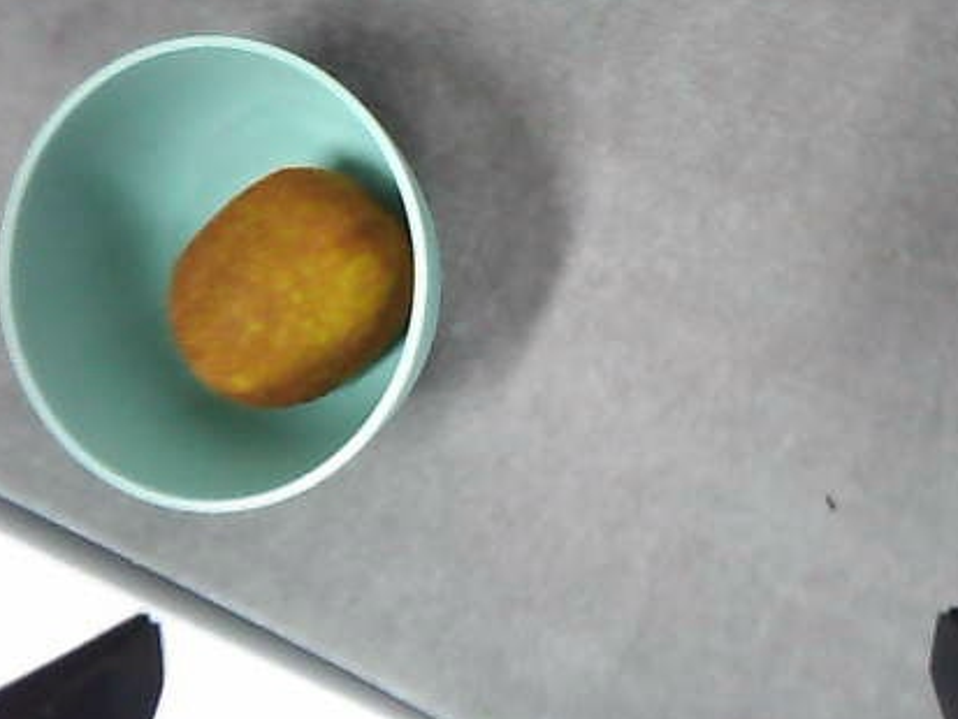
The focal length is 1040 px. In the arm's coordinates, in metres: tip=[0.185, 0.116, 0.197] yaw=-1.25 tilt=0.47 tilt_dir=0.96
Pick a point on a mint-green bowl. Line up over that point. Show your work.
Mint-green bowl: at (149, 147)
Where the gripper would land: (730, 503)
Gap right in the picture ≈ -0.157 m
Gap up in the picture ≈ 0.098 m
Picture right, in the arm's axes = (cos(yaw), sin(yaw)) = (cos(-1.25), sin(-1.25)) = (0.315, -0.949)
Picture up, in the arm's axes = (-sin(yaw), cos(yaw)) = (0.949, 0.315)
Move = gap right × picture right + gap up × picture up = -0.157 × (0.315, -0.949) + 0.098 × (0.949, 0.315) = (0.044, 0.180) m
New position = tip + move = (0.185, 0.116) + (0.044, 0.180) = (0.229, 0.296) m
Length of the move = √(0.044² + 0.180²) = 0.185 m
Lined up before the move (within 0.02 m)? 0.185 ≥ 0.02, so no
